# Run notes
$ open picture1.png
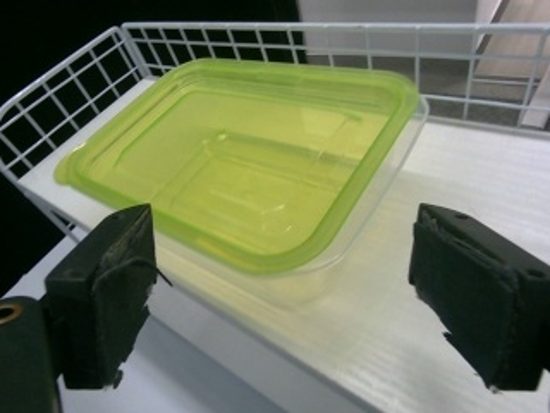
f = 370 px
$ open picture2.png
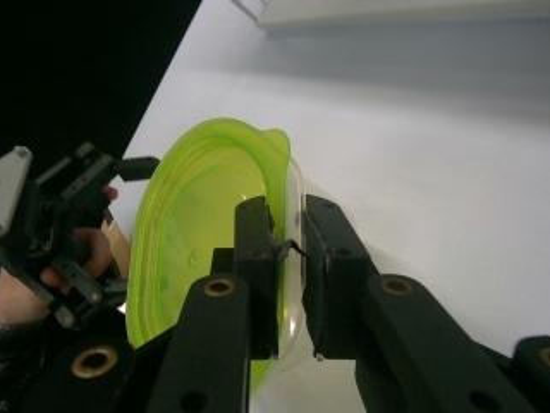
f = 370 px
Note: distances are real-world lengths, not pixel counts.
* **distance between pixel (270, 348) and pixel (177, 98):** 39.4 cm
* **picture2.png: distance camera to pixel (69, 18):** 95.4 cm
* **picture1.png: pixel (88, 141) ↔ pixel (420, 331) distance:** 17.9 cm
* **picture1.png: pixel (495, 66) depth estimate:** 153.9 cm
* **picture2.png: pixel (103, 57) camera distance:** 103.9 cm
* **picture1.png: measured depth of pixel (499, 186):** 17.1 cm
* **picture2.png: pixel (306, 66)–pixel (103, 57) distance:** 97.5 cm
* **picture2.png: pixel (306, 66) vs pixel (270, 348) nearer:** Pixel (270, 348)
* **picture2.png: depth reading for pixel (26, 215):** 24.8 cm
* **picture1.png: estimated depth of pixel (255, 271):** 11.5 cm
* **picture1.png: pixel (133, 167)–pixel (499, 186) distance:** 17.2 cm
